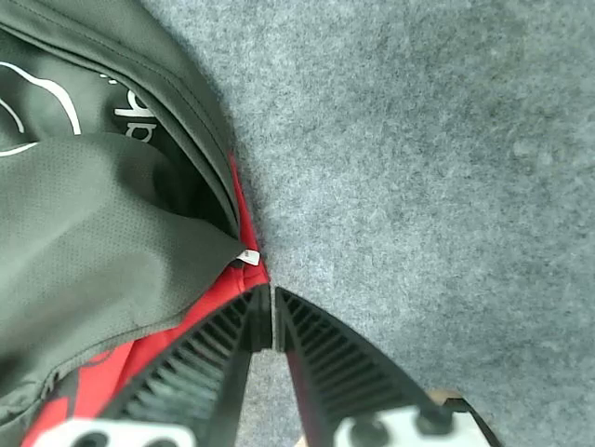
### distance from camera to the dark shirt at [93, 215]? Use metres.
Looks like 0.151 metres.

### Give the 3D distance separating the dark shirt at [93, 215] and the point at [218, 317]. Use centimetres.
About 6.9 centimetres apart.

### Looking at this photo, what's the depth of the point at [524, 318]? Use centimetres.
Somewhere near 22.9 centimetres.

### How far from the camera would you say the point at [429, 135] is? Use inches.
The depth is 8.3 inches.

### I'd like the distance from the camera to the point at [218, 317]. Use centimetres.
Somewhere near 11.4 centimetres.

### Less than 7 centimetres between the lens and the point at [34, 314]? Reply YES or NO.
NO

